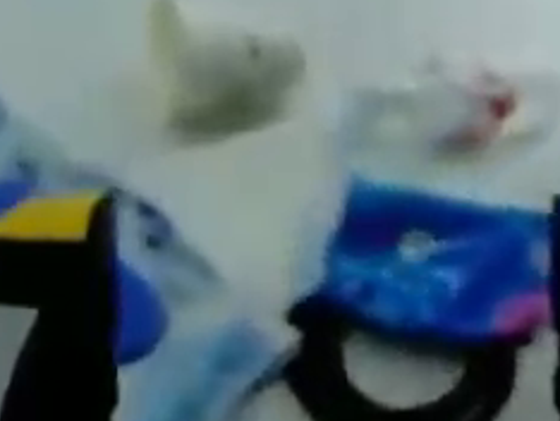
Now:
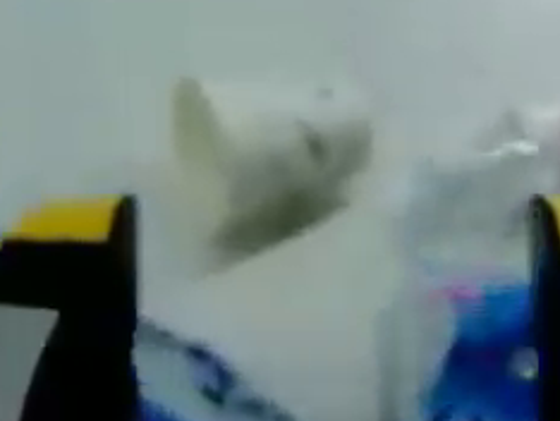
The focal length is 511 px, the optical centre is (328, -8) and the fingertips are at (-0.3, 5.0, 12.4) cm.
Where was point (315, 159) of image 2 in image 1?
[253, 60]
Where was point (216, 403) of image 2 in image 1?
[154, 248]
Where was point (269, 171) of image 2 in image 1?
[216, 69]
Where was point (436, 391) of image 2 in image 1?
[349, 267]
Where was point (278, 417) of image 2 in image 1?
[201, 265]
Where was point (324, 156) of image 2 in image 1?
[260, 58]
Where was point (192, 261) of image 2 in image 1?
[149, 143]
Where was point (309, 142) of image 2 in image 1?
[251, 49]
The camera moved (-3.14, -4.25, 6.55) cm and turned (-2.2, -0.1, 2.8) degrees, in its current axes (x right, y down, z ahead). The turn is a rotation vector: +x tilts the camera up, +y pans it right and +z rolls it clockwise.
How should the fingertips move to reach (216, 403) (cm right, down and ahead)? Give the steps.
In image 1: (154, 248)
Lens distortion: too large to triangulate
Estimated depth ≈ 14.4 cm
Right of the camera ≈ -4.3 cm
Down from the camera ≈ 15.7 cm
Offset = (right, down, depth) - fingertips = (-4.3, 15.7, 14.4) - (-0.3, 5.0, 12.4) = (-4.0, 10.7, 2.0) cm
Is that point where the fingertips would close? no
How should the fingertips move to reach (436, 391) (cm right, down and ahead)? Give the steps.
In image 1: (349, 267)
Lens distortion: too large to triangulate
Estimated depth ≈ 14.5 cm
Right of the camera ≈ 4.1 cm
Down from the camera ≈ 15.0 cm
Offset = (right, down, depth) - fingertips = (4.1, 15.0, 14.5) - (-0.3, 5.0, 12.4) = (4.4, 10.0, 2.1) cm
Is that point where the fingertips would close? no
